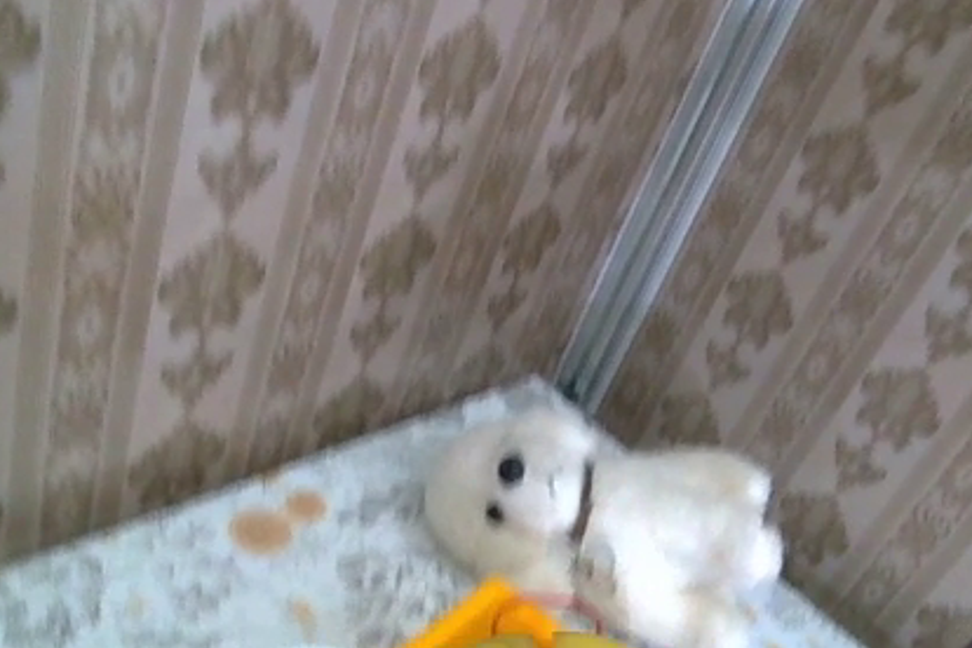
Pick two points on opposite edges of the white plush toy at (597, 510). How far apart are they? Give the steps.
Actual size ≈ 22.3 cm
Edges: (449, 447), (764, 582)
Apparent size = √((764 − 449)² + (582 − 447)²) = 343 px
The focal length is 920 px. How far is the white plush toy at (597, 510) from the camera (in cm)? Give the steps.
Distance from the camera = focal length × actual size ÷ apparent size = 920 × 22.3 ÷ 343 = 59.8 cm
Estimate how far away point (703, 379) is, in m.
0.837
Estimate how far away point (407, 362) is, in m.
0.708
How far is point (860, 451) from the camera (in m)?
0.748
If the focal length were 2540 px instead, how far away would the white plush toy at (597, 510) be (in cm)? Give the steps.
Distance from the camera = focal length × actual size ÷ apparent size = 2540 × 22.3 ÷ 343 = 165.1 cm
